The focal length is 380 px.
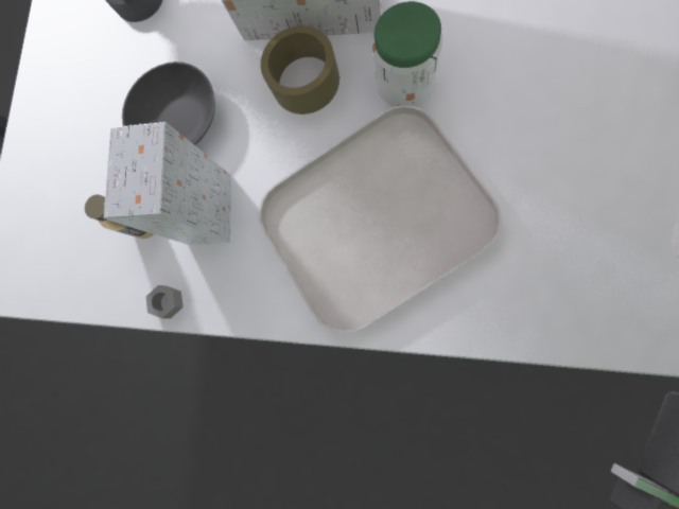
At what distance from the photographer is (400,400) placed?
1.04m

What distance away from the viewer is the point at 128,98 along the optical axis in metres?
0.54

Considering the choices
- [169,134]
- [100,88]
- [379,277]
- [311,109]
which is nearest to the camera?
[169,134]

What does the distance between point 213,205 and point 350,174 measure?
0.18 metres

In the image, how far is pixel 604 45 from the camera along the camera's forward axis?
47.5 centimetres

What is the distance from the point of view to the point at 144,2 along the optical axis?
0.56 m

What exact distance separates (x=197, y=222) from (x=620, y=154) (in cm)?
50.1

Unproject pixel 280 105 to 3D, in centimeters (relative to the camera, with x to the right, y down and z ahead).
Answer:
(-8.2, -20.7, 53.0)

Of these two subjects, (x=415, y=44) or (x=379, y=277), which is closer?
(x=415, y=44)

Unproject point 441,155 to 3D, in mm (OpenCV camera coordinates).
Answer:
(130, -126, 483)

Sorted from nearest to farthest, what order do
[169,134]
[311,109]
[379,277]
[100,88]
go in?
[169,134], [379,277], [311,109], [100,88]

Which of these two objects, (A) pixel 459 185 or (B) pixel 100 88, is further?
(B) pixel 100 88

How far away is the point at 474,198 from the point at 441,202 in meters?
0.04

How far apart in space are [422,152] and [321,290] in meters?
0.22

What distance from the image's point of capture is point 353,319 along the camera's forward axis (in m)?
0.47

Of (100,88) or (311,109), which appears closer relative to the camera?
(311,109)

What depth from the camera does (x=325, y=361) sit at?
3.552 ft

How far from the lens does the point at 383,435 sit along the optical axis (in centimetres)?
102.9

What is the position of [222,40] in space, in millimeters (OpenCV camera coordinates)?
(-173, -316, 564)

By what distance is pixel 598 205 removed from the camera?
1.470 ft

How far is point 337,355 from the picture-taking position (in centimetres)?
107.9

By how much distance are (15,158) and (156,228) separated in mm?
364

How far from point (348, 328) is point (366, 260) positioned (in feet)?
0.28
